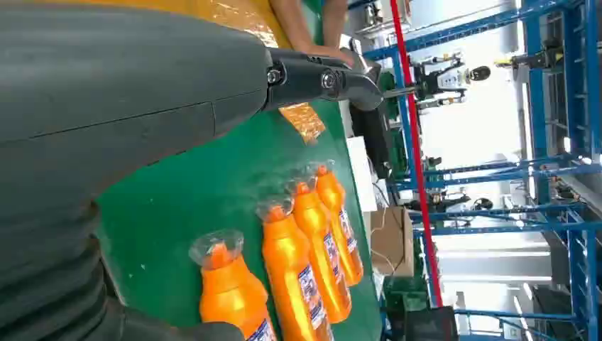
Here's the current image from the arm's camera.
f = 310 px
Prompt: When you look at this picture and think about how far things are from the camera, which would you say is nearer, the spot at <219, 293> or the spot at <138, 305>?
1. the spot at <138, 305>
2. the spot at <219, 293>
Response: 1. the spot at <138, 305>

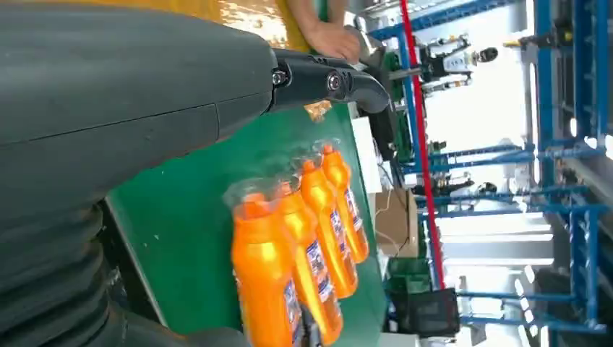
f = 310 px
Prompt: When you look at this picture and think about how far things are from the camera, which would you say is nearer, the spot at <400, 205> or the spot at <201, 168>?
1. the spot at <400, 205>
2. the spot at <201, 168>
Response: 2. the spot at <201, 168>

